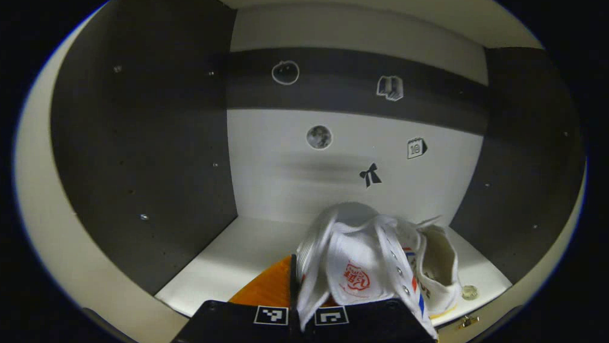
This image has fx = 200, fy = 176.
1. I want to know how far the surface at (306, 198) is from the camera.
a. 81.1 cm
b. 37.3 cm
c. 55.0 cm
b
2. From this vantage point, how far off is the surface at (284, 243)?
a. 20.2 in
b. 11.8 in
b
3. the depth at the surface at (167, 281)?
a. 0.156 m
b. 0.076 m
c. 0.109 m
a
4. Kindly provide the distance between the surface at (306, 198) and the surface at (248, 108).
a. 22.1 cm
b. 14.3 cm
a
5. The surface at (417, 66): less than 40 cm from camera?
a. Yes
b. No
a
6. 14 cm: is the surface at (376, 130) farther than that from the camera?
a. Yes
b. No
a
